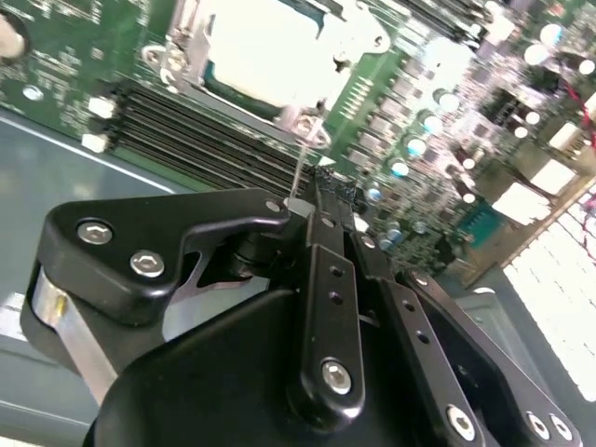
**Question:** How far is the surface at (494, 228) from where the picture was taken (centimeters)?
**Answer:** That's 21.5 cm.

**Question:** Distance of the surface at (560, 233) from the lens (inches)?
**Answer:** Somewhere near 7.0 in.

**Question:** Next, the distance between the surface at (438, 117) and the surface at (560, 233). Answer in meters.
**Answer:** roughly 0.081 m

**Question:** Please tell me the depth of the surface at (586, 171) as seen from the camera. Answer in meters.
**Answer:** About 0.175 m from the camera.

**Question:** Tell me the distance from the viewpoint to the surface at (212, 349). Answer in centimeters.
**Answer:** That's 6.5 cm.

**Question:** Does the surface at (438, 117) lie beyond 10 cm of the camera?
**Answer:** Yes

